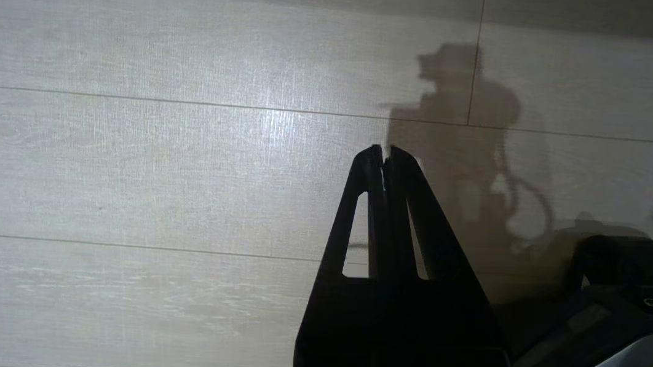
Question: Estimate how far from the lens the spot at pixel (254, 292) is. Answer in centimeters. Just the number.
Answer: 56.0

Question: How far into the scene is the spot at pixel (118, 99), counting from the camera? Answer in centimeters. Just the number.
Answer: 51.4

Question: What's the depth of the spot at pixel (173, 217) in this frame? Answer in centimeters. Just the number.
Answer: 54.3

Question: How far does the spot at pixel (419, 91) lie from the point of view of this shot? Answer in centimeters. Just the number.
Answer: 49.2

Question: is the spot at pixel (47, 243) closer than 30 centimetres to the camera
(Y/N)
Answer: N

